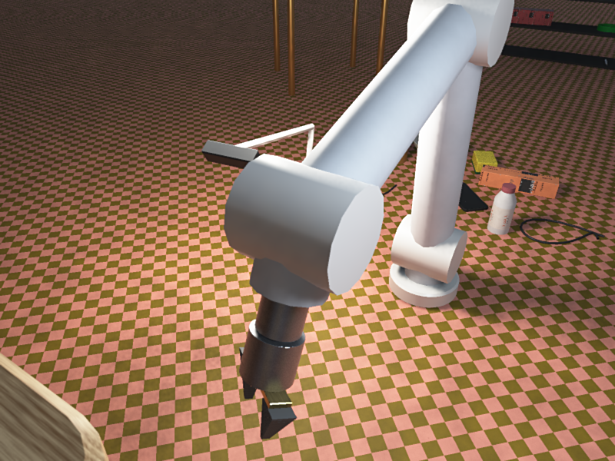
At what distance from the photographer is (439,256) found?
87.6 cm

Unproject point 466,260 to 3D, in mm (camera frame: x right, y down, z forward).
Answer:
(352, 66, 1067)

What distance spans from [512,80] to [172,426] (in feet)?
6.994

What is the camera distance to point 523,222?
1.187 metres

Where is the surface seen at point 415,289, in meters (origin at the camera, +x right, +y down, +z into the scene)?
(0.209, 0.114, 0.929)

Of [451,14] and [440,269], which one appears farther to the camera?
[440,269]

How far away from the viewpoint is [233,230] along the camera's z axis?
0.442 m

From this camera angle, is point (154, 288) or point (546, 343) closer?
point (546, 343)

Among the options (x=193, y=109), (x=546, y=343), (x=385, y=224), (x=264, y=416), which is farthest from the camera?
(x=193, y=109)

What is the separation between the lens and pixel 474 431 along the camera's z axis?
0.714m

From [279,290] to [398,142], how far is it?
199 mm

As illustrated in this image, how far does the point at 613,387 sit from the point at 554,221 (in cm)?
51.1

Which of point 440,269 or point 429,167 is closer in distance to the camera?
point 429,167

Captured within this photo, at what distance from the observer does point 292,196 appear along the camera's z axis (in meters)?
0.412

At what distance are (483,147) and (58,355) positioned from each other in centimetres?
135.2

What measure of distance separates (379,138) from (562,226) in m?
0.900

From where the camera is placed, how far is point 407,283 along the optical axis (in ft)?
3.092

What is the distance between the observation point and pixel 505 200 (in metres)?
1.106

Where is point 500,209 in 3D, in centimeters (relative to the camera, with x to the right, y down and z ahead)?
(44.9, -4.9, 111.7)

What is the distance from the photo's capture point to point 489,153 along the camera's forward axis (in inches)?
57.12

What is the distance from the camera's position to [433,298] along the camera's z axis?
3.015ft

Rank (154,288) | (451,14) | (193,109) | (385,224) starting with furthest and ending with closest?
(193,109) → (385,224) → (154,288) → (451,14)

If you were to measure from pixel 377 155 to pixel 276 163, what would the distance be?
0.103m
